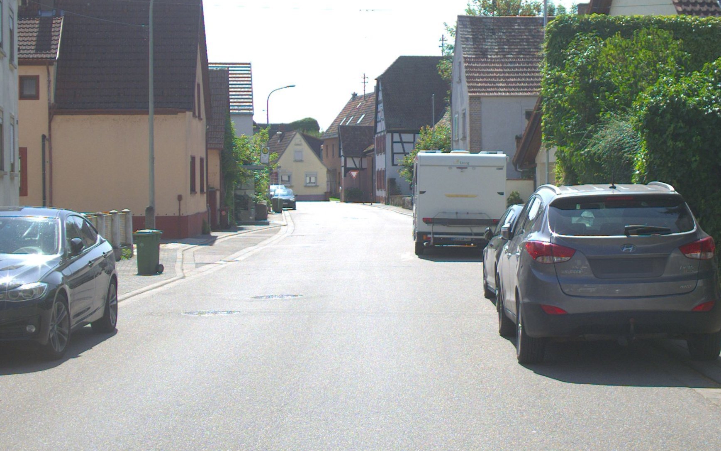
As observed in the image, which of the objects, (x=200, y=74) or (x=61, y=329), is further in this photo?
(x=200, y=74)

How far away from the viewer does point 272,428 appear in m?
9.58

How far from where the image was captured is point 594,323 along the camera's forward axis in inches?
484

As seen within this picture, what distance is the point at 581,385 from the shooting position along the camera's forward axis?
11732 millimetres

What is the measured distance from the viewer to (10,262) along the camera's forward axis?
14.3 meters

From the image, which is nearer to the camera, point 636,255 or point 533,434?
point 533,434

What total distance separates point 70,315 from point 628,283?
559 centimetres

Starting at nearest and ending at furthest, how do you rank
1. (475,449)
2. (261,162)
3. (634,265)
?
(475,449) < (634,265) < (261,162)

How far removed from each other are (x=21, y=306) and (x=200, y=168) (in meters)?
36.3

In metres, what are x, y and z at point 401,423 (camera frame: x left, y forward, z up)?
(-0.28, 9.78, -1.35)

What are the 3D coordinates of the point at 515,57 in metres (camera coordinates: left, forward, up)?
(-7.30, 67.19, 7.87)

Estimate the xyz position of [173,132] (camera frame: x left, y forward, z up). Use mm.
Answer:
(6495, 49291, 3202)

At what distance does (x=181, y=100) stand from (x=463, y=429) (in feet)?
133

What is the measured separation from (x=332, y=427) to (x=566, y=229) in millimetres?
3805

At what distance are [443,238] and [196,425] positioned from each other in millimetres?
26158

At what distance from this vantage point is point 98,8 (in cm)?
5147

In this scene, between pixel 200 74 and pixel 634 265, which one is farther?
pixel 200 74

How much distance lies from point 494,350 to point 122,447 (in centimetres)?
621

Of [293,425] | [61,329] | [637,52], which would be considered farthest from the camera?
[637,52]

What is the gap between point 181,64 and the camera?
50.3m

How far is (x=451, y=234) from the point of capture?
35.9 metres

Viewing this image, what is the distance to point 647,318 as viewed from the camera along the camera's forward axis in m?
12.2

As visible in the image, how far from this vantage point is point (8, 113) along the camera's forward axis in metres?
30.6
